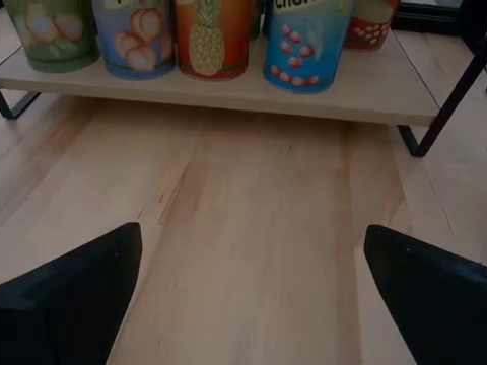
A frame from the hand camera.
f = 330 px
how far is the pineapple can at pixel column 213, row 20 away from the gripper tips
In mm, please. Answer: About 221 mm.
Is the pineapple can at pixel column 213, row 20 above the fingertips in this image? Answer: Yes.
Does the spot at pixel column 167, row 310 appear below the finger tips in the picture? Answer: Yes.
